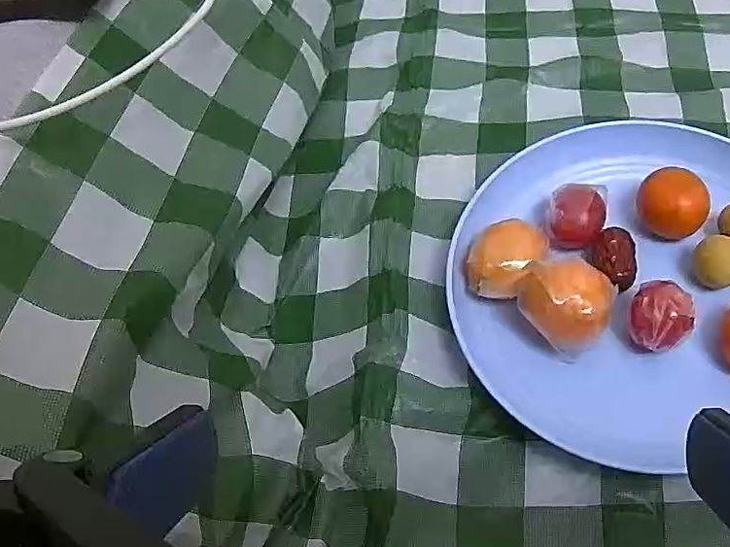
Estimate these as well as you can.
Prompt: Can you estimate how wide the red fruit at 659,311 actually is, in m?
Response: I'd put it at 0.030 m.

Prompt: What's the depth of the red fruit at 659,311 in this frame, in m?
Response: The camera is 0.312 m from the red fruit at 659,311.

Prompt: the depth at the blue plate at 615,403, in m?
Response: About 0.313 m.

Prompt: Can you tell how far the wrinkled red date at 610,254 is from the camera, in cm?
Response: Maybe 34.4 cm.

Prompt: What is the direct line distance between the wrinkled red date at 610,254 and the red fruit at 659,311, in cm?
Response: Somewhere around 4.3 cm.

